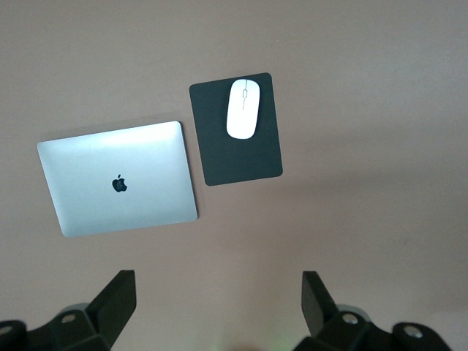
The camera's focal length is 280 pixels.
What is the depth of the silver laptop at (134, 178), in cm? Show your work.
Physical size ≈ 30.6 cm
Endpoints: (50, 191), (189, 170)
Size in pixels = sqrt((189 - 50)^2 + (191 - 170)^2) = 141 px
Distance = focal length * physical size / size in pixels = 280 * 30.6 / 141 = 60.8 cm
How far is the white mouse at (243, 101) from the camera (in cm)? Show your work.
Physical size ≈ 11.3 cm
Endpoints: (240, 138), (246, 79)
Size in pixels = sqrt((246 - 240)^2 + (138 - 79)^2) = 59 px
Distance = focal length * physical size / size in pixels = 280 * 11.3 / 59 = 53.6 cm
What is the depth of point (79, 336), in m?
0.093
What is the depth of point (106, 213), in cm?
61.2
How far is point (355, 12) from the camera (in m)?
0.530
